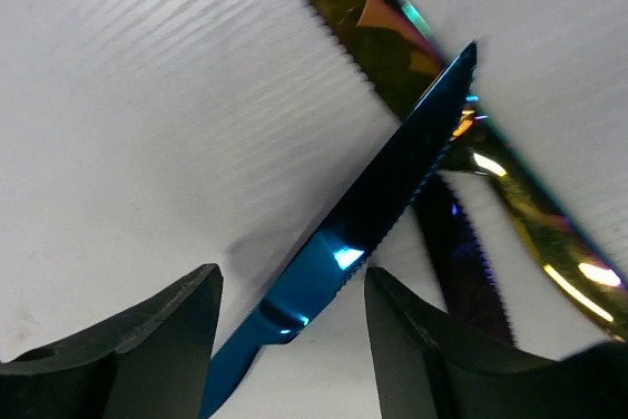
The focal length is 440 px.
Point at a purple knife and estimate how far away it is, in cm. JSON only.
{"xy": [463, 262], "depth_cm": 13.9}
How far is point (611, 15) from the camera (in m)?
0.100
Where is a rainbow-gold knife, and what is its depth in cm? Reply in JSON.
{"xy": [513, 207], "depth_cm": 12.7}
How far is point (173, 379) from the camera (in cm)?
10.0
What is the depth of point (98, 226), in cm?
15.8
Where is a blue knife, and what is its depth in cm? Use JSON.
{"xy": [385, 191], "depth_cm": 12.9}
